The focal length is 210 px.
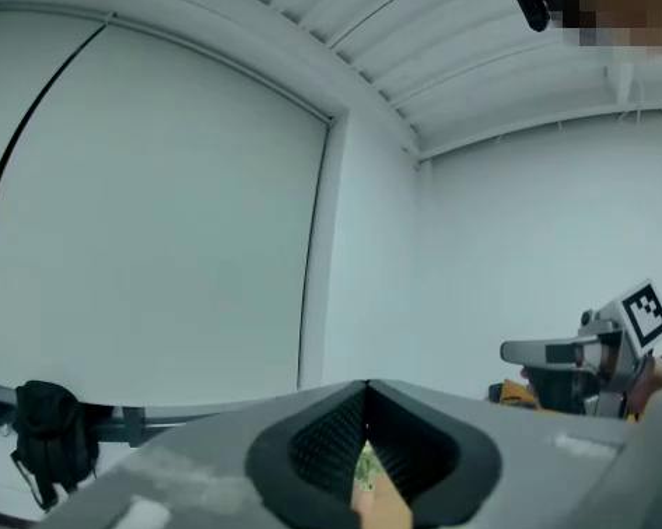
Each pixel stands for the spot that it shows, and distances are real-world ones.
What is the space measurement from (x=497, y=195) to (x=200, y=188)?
2095 millimetres

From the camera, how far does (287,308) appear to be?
120.3 cm

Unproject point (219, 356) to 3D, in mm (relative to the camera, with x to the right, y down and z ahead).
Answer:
(-559, 444, 943)

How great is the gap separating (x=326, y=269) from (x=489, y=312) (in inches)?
50.70

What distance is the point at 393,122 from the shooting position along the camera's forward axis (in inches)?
62.79

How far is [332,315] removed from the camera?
1150 mm

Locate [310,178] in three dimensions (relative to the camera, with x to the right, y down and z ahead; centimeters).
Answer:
(-14.9, -58.1, 137.7)

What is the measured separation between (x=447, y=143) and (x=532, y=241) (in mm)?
1157

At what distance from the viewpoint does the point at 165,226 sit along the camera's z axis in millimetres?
845

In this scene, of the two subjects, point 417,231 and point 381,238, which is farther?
point 417,231

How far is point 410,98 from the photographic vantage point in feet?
4.763

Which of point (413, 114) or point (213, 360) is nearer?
point (213, 360)

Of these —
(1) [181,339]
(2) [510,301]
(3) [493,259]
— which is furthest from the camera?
(3) [493,259]

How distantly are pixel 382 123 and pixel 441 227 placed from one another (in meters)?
1.065

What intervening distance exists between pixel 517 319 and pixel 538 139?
5.160 ft

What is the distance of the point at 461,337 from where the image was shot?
145.5cm

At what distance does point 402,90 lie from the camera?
1.407m

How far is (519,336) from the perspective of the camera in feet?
3.693

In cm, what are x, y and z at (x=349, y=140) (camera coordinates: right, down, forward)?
(11.1, -87.1, 135.8)

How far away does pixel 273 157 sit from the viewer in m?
1.211

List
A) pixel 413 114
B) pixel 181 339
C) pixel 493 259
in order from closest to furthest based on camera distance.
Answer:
pixel 181 339 < pixel 493 259 < pixel 413 114

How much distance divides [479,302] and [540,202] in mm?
958

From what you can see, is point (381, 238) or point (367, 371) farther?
point (381, 238)
